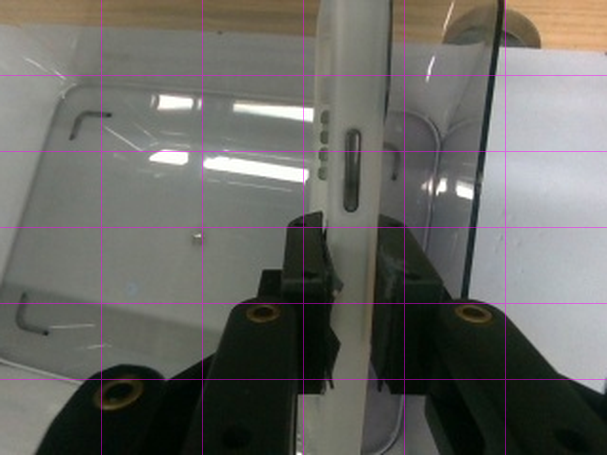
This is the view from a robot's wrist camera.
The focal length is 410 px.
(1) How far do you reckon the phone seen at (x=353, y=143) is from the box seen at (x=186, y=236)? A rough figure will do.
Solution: roughly 16cm
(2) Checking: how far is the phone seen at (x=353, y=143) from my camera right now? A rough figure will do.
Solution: roughly 7cm
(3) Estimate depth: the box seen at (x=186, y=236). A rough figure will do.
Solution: roughly 22cm
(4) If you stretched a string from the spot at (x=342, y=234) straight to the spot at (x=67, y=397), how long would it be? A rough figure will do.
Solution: roughly 20cm
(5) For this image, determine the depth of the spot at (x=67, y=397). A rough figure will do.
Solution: roughly 21cm
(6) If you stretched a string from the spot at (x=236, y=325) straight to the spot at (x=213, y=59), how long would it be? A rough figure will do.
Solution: roughly 20cm
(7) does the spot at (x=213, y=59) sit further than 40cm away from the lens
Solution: no
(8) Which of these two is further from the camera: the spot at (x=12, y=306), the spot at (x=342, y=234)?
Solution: the spot at (x=12, y=306)
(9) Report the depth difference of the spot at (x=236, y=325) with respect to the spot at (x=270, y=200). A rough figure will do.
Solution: roughly -14cm
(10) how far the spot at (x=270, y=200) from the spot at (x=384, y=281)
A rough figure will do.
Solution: roughly 14cm
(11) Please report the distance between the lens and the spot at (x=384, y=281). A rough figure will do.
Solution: roughly 8cm
